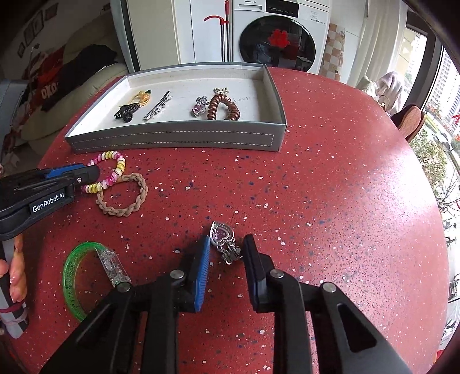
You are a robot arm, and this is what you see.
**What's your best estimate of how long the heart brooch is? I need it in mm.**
It measures roughly 34 millimetres.

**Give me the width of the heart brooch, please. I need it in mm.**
About 16 millimetres, judging by the image.

